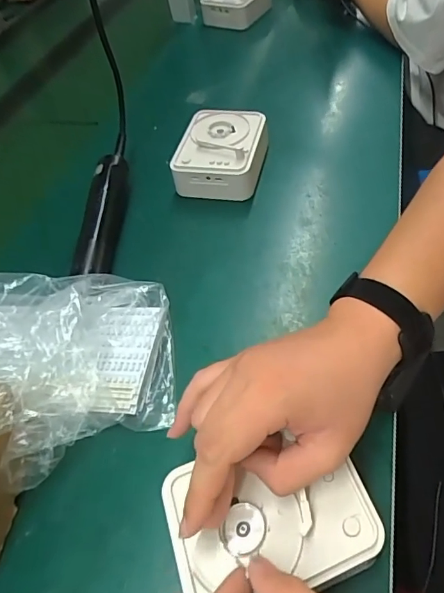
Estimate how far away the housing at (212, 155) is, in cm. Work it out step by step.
Endpoints: (172, 155), (265, 155)
Actual size: about 11.7 cm
Size in pixels = 265 - 172 = 93 px
Focal length: about 460 px
Distance from the camera = focal length * actual size / size in pixels = 460 * 11.7 / 93 = 57.9 cm
